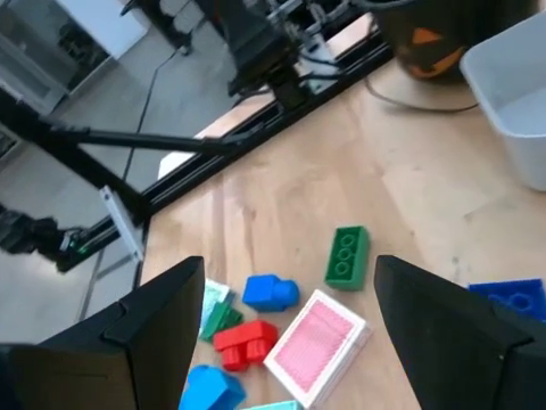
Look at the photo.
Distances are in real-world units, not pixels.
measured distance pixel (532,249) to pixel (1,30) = 6.33 meters.
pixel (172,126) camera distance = 3.18 meters.
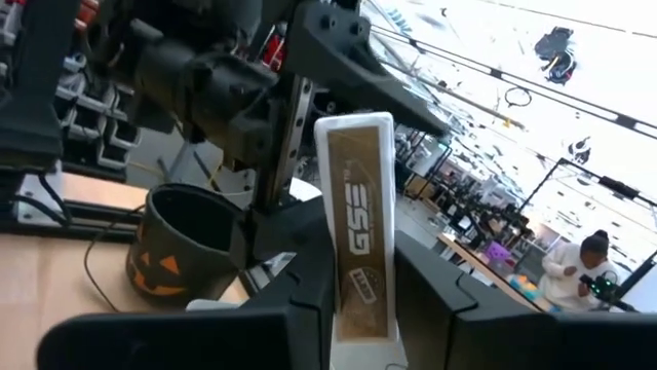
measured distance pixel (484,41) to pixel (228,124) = 5.08 meters.
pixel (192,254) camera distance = 0.42 meters.
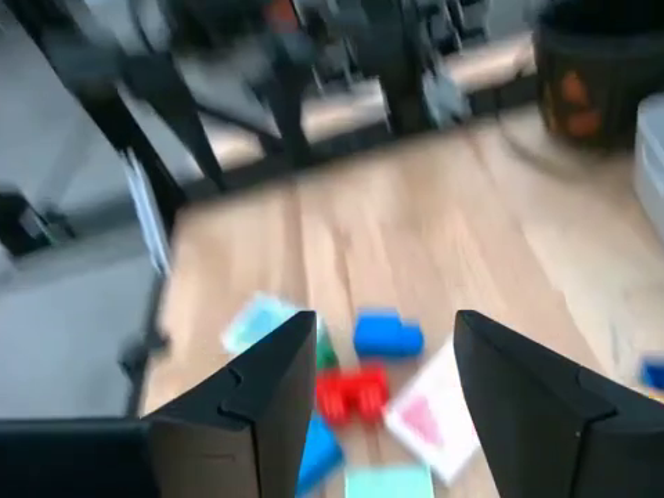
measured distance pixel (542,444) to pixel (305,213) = 0.52 meters.
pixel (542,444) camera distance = 0.07 meters.
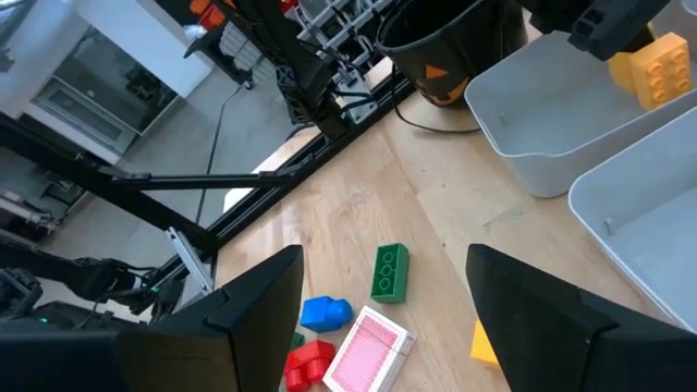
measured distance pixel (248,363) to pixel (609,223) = 0.31 meters.
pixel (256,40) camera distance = 0.50 meters.
